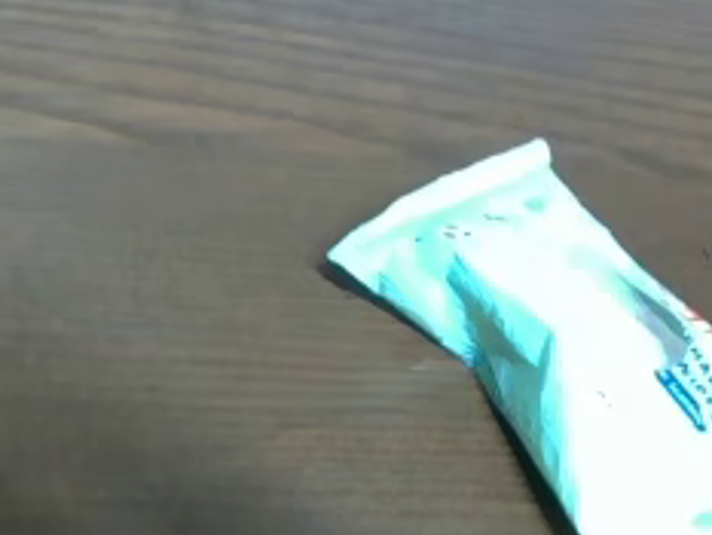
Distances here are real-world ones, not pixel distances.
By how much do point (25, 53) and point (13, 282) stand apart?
0.310ft

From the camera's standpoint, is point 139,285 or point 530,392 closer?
point 530,392

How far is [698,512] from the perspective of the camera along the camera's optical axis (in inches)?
9.18

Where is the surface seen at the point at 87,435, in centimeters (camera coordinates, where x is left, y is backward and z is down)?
(6.4, -23.0, 4.0)

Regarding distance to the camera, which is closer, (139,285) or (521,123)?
(139,285)

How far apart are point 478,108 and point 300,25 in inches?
2.70

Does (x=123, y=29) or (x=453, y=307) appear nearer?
(x=453, y=307)

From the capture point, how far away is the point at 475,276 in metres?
0.251

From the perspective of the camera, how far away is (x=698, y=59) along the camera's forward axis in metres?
0.407

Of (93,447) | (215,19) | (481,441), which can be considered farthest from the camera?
(215,19)

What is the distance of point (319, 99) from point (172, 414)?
0.443 ft

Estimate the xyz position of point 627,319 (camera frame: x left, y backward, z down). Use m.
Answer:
(-0.067, -0.252, 0.013)

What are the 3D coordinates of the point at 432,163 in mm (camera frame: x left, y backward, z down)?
(-24, -327, -32)

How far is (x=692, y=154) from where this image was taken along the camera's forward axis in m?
0.364

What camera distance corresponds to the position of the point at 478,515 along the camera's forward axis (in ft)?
0.794

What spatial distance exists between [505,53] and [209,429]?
0.663ft

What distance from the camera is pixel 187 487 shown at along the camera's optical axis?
0.227 meters

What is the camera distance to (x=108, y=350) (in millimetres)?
248

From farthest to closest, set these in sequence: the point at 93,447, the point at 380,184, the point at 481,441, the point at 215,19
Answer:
1. the point at 215,19
2. the point at 380,184
3. the point at 481,441
4. the point at 93,447

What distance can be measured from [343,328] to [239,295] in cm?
3.0

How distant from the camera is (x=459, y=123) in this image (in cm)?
34.4

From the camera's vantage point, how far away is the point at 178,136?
0.307 metres

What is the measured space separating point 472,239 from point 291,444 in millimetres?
69
